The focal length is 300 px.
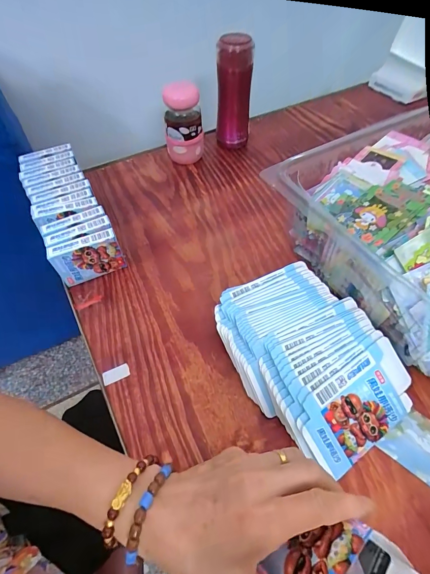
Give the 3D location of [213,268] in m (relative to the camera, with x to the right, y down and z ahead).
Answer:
(-0.002, -0.029, 0.468)

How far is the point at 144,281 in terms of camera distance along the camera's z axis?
1.496 feet

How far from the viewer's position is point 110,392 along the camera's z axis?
364 mm

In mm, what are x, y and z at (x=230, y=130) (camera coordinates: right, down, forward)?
(33, -343, 662)

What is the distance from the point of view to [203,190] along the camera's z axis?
596 millimetres

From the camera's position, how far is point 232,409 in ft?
1.136

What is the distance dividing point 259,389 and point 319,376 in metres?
0.067

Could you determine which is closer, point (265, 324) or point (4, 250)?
point (265, 324)

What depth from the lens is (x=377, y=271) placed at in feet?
1.094

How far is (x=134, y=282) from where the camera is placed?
1.494ft

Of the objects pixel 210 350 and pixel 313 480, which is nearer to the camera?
pixel 313 480

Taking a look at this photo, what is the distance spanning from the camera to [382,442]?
0.322 metres

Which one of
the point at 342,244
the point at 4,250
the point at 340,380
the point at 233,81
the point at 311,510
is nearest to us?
the point at 311,510

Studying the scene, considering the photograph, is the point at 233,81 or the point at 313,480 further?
the point at 233,81

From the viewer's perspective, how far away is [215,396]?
356mm

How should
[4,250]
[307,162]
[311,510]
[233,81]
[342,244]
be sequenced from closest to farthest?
[311,510], [342,244], [307,162], [233,81], [4,250]

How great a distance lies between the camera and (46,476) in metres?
0.239

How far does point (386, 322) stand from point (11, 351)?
1104 mm

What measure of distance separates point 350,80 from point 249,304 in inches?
41.18

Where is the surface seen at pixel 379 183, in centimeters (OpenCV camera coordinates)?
(21.2, -13.3, 39.0)

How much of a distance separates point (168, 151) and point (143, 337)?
0.410 m

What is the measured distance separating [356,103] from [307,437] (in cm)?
82.1

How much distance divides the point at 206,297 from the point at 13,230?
1.908ft
